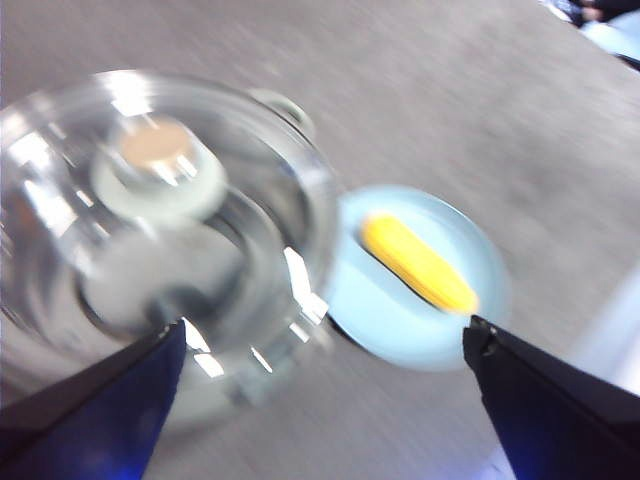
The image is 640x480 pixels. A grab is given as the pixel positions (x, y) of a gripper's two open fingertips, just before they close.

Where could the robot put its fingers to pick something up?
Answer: [[386, 291], [434, 243]]

